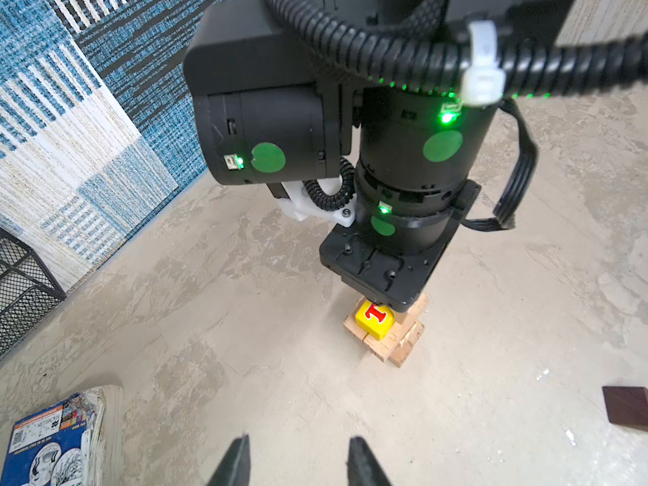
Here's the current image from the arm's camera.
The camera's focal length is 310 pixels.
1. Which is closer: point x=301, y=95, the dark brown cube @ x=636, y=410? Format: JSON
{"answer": "point x=301, y=95"}
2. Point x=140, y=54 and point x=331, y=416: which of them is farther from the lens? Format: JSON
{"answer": "point x=140, y=54"}
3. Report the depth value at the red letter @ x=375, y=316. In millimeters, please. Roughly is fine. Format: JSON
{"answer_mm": 301}
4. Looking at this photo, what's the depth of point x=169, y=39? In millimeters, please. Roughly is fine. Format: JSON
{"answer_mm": 478}
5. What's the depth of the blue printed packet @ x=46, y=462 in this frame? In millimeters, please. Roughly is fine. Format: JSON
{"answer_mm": 319}
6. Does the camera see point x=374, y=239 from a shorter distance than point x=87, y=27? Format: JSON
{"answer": true}
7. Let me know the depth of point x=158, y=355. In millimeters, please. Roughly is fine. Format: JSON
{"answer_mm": 397}
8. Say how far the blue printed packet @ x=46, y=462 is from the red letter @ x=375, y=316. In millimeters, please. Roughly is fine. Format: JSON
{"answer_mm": 384}
